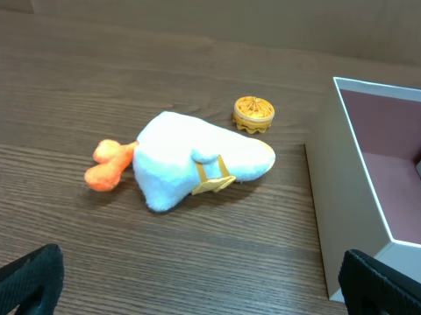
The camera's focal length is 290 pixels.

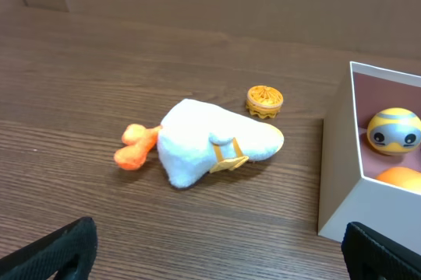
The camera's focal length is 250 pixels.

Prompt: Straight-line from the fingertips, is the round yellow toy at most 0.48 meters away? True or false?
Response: true

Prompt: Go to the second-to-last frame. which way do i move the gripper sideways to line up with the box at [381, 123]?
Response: right

